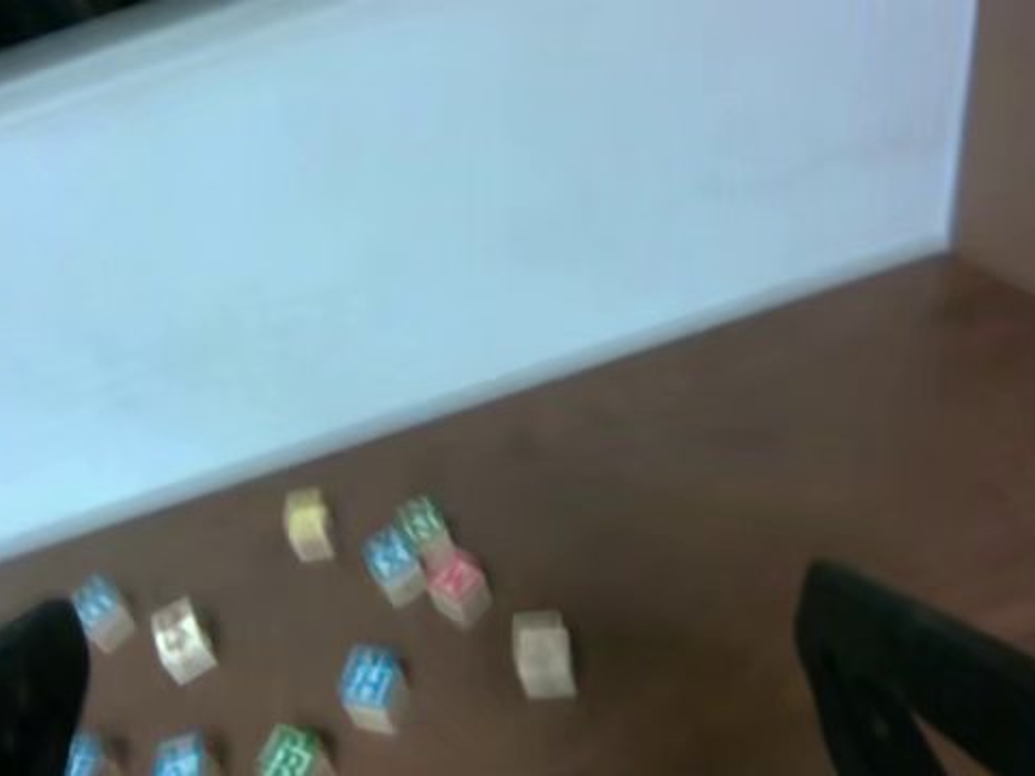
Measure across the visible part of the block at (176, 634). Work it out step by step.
Physical size ≈ 5.6 cm
Endpoints: (164, 609), (196, 675)
Size in the image = √((196 − 164)² + (675 − 609)²) = 73 px
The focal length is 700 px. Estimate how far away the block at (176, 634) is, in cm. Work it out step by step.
Depth = focal length × physical size / size in the image = 700 × 5.6 / 73 = 53.7 cm
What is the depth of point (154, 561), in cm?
61.2
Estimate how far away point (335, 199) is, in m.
0.55
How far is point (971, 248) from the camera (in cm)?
66.0
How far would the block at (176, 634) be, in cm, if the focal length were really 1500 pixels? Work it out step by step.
Depth = focal length × physical size / size in the image = 1500 × 5.6 / 73 = 115.1 cm
